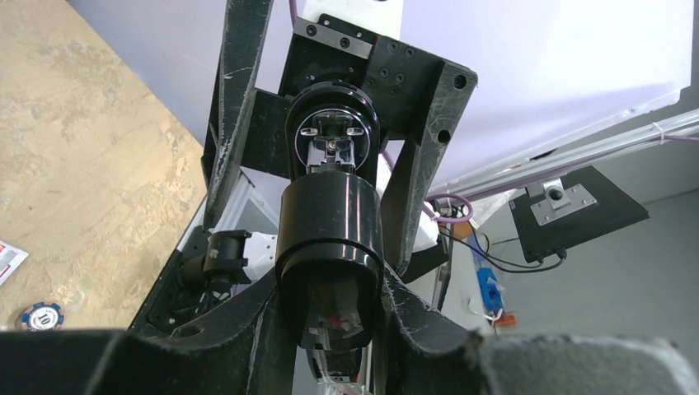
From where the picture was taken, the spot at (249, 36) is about 17.8 cm away.
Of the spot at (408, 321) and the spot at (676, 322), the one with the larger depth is the spot at (676, 322).
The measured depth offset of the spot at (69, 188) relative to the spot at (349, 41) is 28.6 cm.
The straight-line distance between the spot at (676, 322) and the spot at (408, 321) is 306.0 cm.
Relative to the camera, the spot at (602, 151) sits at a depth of 68.9 cm.
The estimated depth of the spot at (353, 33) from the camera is 20.7 cm.
